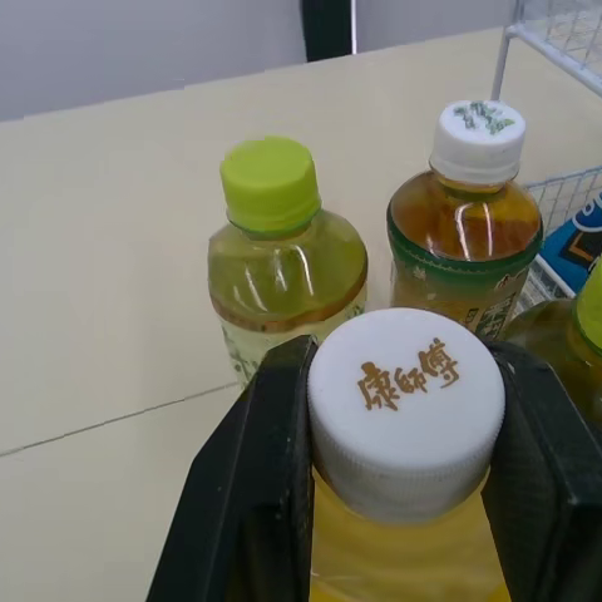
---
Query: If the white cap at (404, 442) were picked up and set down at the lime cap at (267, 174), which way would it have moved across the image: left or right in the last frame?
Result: Left.
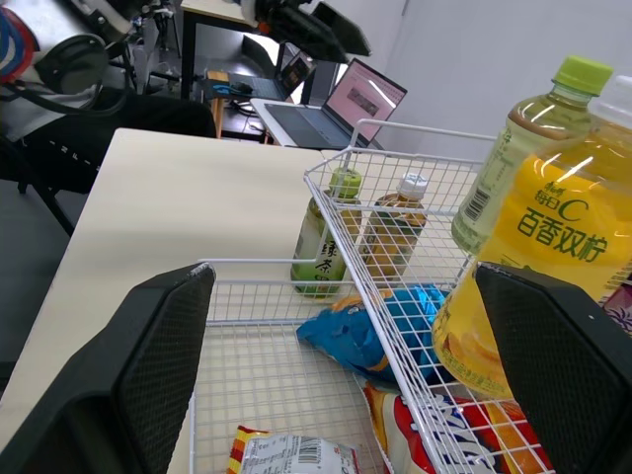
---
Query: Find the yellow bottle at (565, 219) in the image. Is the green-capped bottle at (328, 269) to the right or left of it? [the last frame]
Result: Left.
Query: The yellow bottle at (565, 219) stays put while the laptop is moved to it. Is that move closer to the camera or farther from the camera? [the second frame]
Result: Closer.
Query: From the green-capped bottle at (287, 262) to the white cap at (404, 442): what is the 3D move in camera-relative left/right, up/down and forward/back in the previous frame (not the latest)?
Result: 0.028 m right, 0.033 m down and 0.095 m back.
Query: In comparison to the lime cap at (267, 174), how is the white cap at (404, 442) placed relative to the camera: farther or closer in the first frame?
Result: Closer.
